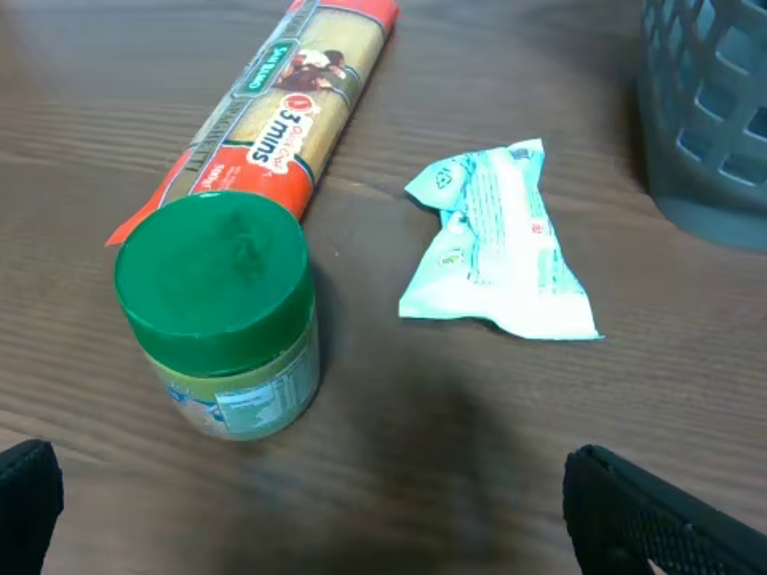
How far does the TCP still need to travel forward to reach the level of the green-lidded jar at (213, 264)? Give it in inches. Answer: about 3.4 inches
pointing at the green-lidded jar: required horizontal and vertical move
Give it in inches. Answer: left by 1.2 inches; up by 0.2 inches
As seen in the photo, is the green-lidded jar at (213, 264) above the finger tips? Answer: yes
